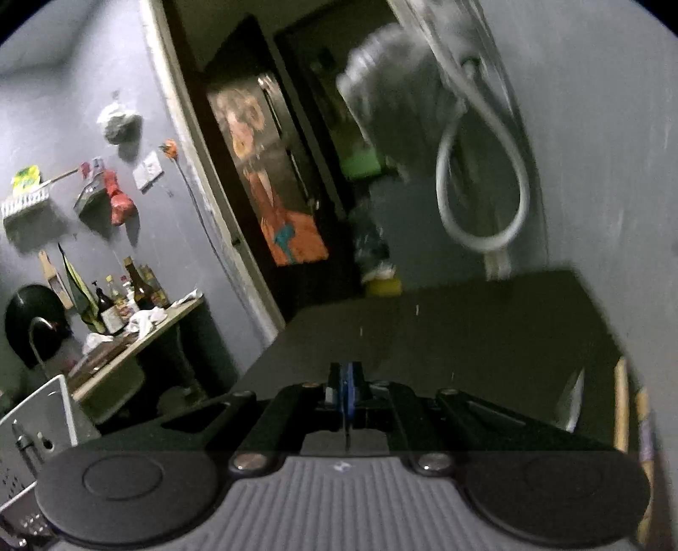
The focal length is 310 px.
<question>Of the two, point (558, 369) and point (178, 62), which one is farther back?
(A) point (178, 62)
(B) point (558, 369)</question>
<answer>(A) point (178, 62)</answer>
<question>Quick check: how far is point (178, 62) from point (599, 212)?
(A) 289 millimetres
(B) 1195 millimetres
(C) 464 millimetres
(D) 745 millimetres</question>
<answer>(B) 1195 millimetres</answer>
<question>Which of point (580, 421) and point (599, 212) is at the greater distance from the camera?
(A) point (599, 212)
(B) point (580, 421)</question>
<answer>(A) point (599, 212)</answer>
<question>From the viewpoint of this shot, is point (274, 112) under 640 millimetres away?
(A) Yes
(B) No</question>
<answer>(B) No</answer>
